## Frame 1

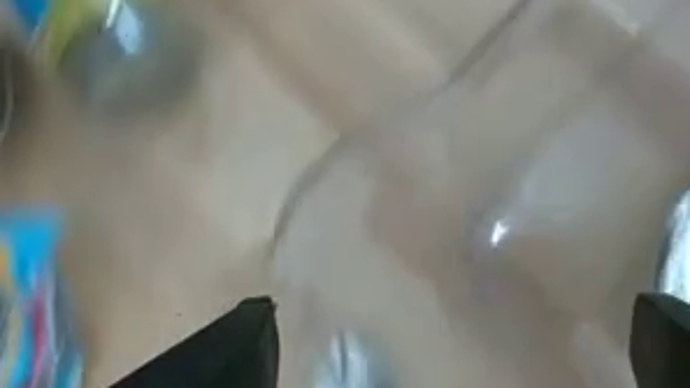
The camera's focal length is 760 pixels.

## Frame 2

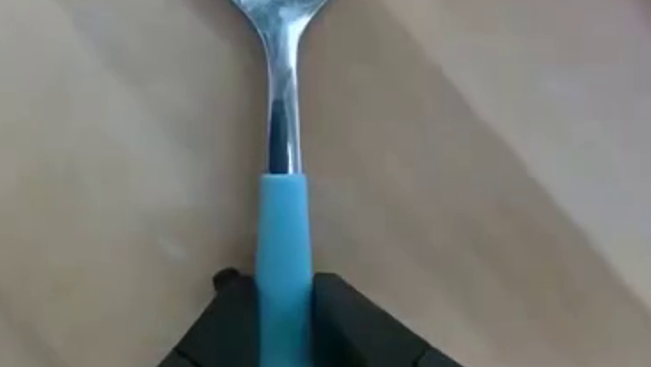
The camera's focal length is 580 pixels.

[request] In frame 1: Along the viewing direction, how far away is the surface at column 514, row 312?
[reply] 0.230m
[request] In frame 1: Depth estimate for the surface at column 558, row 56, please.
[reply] 0.226m
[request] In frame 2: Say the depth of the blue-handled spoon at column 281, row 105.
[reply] 0.099m
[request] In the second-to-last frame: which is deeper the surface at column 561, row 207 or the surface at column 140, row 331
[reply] The surface at column 140, row 331
